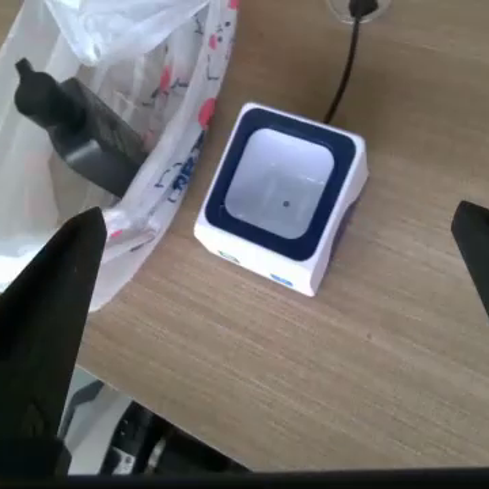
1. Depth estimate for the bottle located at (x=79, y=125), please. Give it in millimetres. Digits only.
311
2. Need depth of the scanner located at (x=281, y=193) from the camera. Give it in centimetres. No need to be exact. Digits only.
31
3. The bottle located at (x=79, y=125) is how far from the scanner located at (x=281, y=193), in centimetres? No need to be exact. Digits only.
15
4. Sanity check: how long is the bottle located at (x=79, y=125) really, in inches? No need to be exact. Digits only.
4
